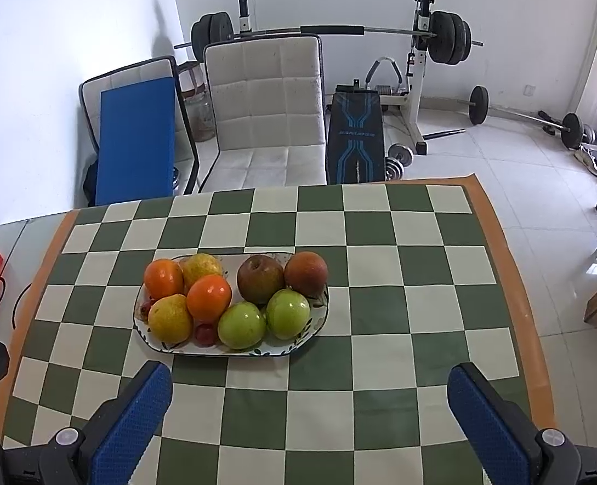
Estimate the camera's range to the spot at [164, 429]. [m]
0.355 m

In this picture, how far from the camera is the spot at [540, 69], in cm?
182.7 cm

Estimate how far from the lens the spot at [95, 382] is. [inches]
15.6 in

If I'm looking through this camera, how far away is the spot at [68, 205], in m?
1.014 m

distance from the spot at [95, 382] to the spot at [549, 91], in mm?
3104 mm

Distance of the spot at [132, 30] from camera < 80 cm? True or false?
false

